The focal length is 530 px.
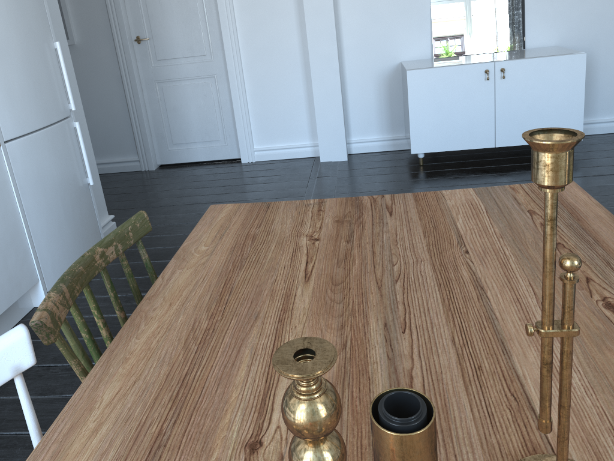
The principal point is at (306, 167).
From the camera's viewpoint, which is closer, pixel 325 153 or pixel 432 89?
pixel 432 89

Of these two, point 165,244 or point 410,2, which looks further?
point 410,2

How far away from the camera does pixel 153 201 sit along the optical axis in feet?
12.7

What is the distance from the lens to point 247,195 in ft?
12.4

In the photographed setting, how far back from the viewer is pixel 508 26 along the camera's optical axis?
4055 millimetres

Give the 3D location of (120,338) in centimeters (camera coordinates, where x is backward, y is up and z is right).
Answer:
(-94, -31, -33)

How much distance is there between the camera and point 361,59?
4.27 m

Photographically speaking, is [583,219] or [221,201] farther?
[221,201]

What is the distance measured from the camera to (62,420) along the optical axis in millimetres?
760

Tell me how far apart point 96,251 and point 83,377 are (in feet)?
0.90

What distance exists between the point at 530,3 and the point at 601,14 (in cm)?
53

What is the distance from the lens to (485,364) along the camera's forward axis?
78cm

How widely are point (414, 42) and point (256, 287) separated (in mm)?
3488

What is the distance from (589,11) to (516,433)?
4125 millimetres

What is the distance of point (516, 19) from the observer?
4041 mm

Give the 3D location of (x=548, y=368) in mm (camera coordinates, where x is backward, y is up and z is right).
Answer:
(-509, -193, 233)

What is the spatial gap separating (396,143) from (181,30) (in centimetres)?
203

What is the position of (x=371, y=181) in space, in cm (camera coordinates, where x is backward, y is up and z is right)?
(-378, -10, 46)

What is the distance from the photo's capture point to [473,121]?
3.78 metres

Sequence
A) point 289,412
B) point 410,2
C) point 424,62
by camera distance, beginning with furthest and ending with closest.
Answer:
1. point 424,62
2. point 410,2
3. point 289,412

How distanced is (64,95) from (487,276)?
2514mm

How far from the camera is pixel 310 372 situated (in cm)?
44

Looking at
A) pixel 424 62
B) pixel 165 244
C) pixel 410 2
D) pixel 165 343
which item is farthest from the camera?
pixel 424 62
